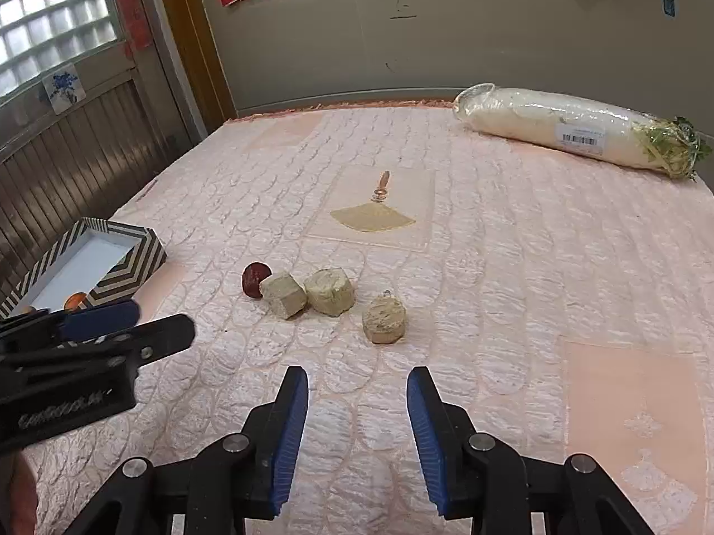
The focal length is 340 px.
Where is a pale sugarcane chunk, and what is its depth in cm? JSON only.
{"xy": [328, 290], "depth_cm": 21.2}
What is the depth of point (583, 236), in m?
0.228
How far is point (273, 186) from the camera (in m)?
0.365
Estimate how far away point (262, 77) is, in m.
0.687
